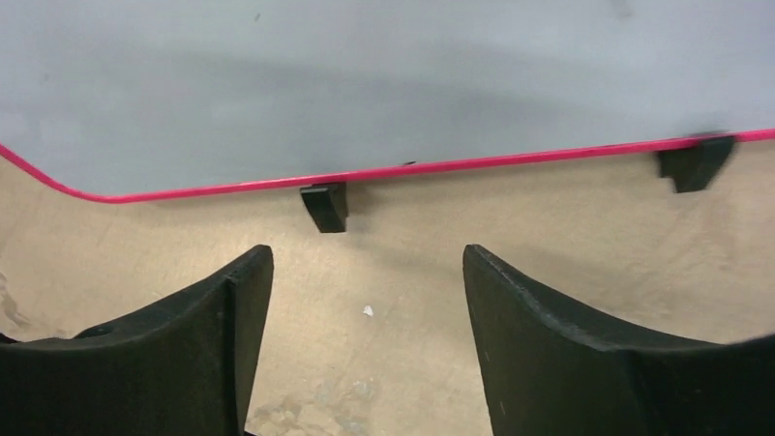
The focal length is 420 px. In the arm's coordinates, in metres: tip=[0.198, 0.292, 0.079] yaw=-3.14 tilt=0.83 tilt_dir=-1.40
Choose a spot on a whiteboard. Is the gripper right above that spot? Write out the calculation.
Whiteboard: pixel (155, 80)
Going straight down, the gripper lands at: (394, 230)
Gap right in the picture ~ -0.069 m
Gap up in the picture ~ 0.060 m
Picture right, in the arm's axes = (cos(yaw), sin(yaw)) = (cos(-3.14), sin(-3.14)) = (-1.000, -0.002)
Picture up, in the arm's axes = (-sin(yaw), cos(yaw)) = (0.002, -1.000)
Move = gap right * picture right + gap up * picture up = -0.069 * (-1.000, -0.002) + 0.060 * (0.002, -1.000) = (0.069, -0.060) m
Target = tip + move = (0.198, 0.292) + (0.069, -0.060) = (0.267, 0.232) m
Distance to move = sqrt(0.069**2 + (-0.060)**2) = 0.091 m
Lined up (within 0.02 m)? 0.091 >= 0.02, so no
